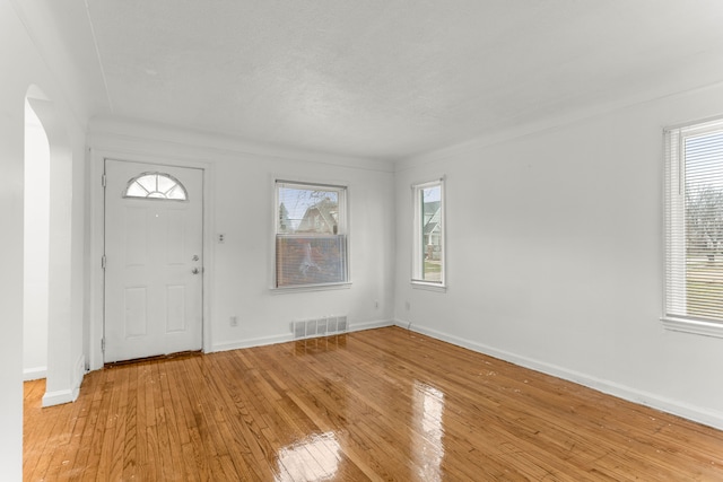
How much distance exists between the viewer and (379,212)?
5.58m

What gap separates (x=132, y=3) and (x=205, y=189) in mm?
2535

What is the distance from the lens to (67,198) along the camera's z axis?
2.94m

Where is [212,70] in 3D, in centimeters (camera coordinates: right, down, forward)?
(-108, -124, 269)

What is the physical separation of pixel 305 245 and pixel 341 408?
2.52 m

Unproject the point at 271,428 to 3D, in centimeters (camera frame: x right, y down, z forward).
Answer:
(-62, 130, 256)

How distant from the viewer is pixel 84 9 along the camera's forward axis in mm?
1987

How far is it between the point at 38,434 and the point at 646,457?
3860 millimetres

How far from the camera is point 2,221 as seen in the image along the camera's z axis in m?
1.55

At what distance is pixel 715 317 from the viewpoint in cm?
262

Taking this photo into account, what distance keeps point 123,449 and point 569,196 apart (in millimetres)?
4011

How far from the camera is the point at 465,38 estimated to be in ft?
7.43

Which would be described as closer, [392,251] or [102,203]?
[102,203]

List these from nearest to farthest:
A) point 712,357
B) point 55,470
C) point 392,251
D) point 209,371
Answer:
point 55,470 → point 712,357 → point 209,371 → point 392,251

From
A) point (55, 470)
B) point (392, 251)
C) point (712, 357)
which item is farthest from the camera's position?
point (392, 251)

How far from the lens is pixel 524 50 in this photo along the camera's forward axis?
240 cm

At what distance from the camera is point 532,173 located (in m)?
3.78

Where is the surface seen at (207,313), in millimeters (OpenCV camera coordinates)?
(-1783, 836, 4266)

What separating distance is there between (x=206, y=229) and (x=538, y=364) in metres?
3.88

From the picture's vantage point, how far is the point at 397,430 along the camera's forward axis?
252cm

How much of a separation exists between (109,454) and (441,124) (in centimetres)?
385

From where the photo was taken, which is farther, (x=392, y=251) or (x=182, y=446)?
(x=392, y=251)

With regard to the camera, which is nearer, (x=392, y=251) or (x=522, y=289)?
(x=522, y=289)
